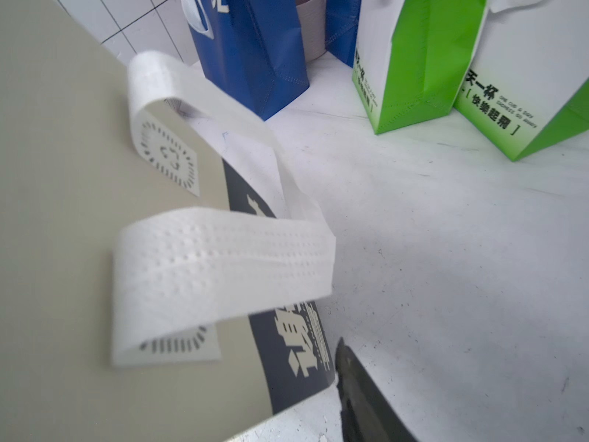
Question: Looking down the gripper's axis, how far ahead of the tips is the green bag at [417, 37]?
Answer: 23.6cm

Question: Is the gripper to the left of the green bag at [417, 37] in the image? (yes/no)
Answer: Yes

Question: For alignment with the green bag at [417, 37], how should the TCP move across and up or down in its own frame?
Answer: 13.7cm to the right and 13.1cm up

